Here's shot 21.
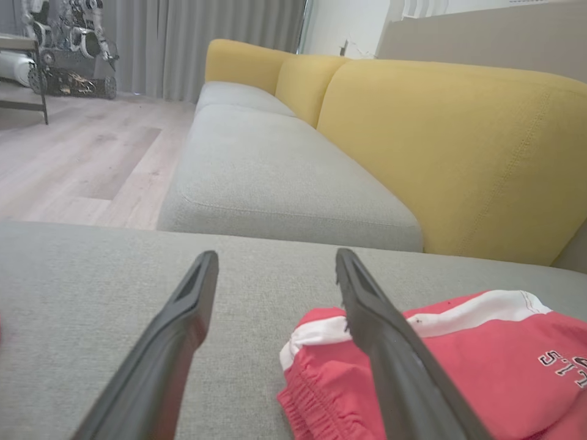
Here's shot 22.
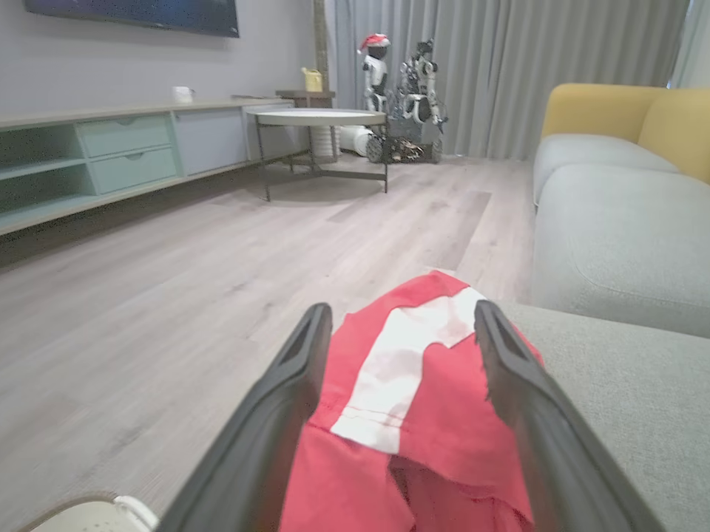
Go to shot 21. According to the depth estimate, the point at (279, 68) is 101.7 inches from the camera.
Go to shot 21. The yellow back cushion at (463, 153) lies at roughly 26.2 inches from the camera.
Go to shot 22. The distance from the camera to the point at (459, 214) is 76.4 inches.
